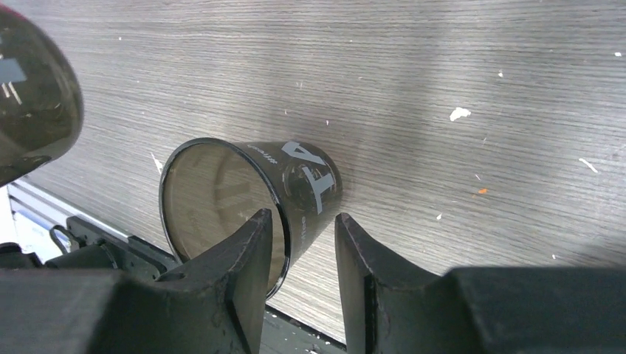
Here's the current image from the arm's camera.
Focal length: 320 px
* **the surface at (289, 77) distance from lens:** 22.7 centimetres
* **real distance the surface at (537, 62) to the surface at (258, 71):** 17.3 centimetres
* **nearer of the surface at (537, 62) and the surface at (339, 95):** the surface at (537, 62)
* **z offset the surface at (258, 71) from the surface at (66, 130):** 10.9 centimetres
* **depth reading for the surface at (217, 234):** 19.2 centimetres
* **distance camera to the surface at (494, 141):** 17.3 centimetres
